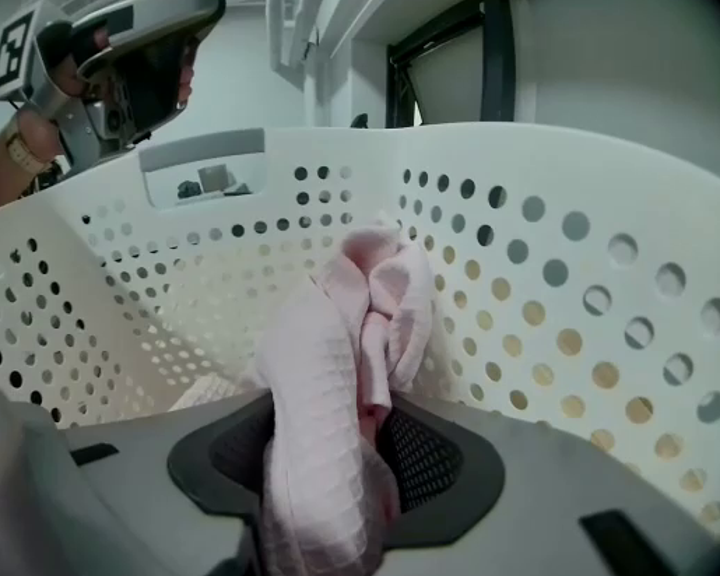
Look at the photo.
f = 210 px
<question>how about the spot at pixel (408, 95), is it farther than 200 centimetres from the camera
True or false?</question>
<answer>false</answer>
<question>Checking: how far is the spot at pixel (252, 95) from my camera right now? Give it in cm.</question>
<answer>I'd say 152.1 centimetres.</answer>
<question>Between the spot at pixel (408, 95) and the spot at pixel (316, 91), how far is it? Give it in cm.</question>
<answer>That's roughly 92.0 centimetres.</answer>
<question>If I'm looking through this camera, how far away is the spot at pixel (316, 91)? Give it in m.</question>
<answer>I'd say 1.493 metres.</answer>
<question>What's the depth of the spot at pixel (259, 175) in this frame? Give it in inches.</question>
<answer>Depth: 78.6 inches.</answer>
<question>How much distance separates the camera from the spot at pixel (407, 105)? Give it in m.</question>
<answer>1.223 metres, roughly.</answer>
